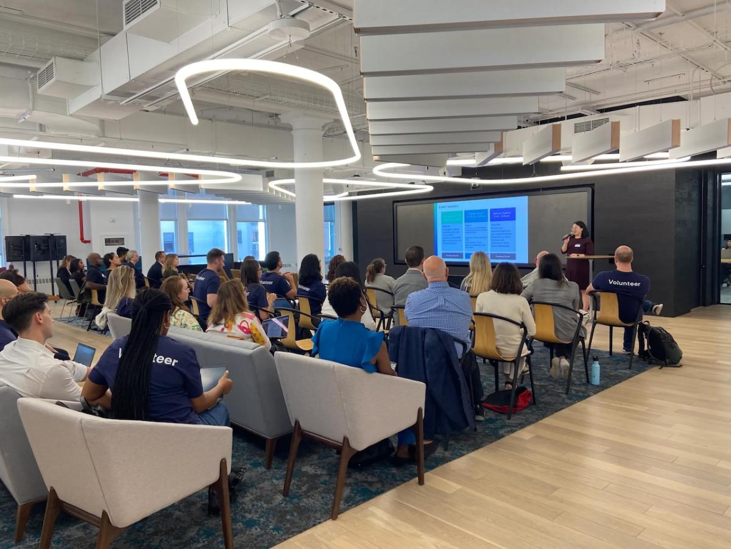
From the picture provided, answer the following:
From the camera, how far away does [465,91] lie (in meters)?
4.02

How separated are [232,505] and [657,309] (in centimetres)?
622

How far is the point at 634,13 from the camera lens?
2.52 metres

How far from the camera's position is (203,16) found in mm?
4254

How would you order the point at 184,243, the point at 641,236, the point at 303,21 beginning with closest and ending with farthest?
the point at 303,21, the point at 641,236, the point at 184,243

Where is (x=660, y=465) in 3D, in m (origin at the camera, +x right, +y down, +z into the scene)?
(1.84, 1.19, 3.33)

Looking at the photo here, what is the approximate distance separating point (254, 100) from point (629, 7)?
6.09 metres

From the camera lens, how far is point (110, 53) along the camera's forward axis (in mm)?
5344

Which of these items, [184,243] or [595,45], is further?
[184,243]

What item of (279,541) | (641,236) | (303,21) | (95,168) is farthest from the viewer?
(95,168)

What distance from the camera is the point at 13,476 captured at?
2514 mm

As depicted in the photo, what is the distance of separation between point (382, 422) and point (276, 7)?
2.99 meters

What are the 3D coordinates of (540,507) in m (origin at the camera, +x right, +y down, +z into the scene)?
(0.92, 1.23, 2.82)

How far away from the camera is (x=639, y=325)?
6.01 m

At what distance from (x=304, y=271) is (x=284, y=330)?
0.86 meters

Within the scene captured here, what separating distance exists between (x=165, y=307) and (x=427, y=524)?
1660 mm

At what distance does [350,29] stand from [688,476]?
5391mm

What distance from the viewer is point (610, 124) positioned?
5.83m

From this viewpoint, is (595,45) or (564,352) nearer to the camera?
(595,45)

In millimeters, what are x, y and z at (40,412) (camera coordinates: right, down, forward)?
(-1252, 529, 2053)

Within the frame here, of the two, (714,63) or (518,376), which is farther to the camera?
(714,63)

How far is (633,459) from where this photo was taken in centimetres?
342

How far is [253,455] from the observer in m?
3.56
